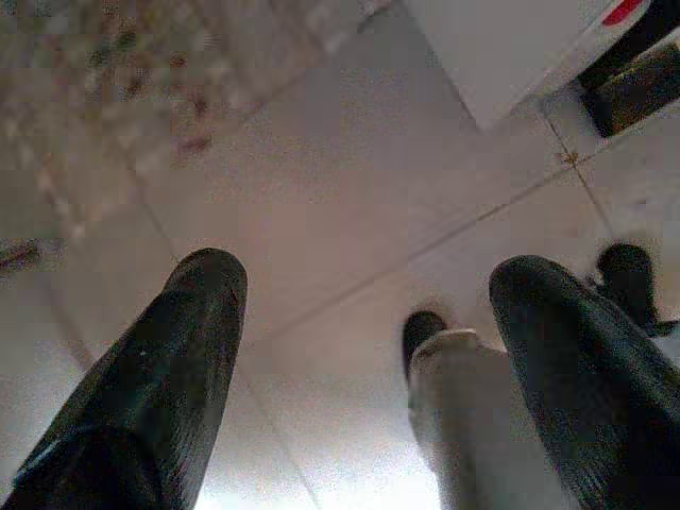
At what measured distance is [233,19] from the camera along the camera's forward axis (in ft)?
2.062

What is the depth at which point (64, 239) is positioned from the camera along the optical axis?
68.2cm

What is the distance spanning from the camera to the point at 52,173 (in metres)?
0.678

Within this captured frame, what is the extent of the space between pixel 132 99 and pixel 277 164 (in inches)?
9.87

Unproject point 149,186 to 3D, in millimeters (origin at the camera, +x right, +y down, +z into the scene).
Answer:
(-299, -102, 664)

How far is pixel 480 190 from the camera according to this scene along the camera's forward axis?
0.598 meters

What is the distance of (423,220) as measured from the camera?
23.98 inches

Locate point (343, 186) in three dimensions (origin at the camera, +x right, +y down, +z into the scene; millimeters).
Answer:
(2, -95, 621)

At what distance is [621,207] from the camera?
1.869ft

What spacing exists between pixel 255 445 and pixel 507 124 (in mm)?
599

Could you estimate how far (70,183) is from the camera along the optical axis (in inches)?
26.64

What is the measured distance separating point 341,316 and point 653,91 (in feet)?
1.643

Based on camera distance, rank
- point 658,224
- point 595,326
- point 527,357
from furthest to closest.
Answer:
point 658,224, point 527,357, point 595,326

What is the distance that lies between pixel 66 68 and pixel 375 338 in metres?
0.630

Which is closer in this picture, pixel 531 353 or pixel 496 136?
pixel 531 353

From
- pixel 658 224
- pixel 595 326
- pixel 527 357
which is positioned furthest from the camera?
pixel 658 224

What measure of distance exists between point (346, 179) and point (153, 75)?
0.336 metres

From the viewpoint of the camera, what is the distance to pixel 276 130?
633 mm

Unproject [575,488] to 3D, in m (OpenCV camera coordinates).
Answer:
(0.039, 0.039, 0.071)

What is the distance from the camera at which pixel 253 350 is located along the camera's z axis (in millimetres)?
648

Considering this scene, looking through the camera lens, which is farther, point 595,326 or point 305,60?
point 305,60

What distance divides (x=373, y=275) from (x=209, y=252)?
0.533 metres

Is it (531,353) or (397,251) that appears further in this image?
(397,251)
